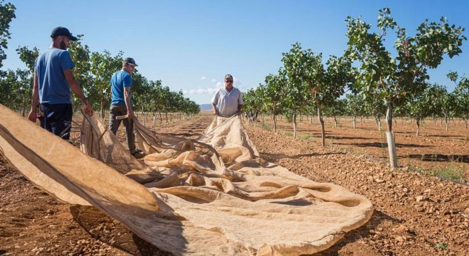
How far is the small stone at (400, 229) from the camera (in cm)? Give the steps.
Edges: (392, 230), (407, 227)
True span ≈ 17.3 cm
Span in the image = √((407 − 392)² + (230 − 227)²) = 15 px
Focal length ≈ 290 px
Depth = focal length × true span ÷ span in the image = 290 × 17.3 ÷ 15 = 334.5 cm
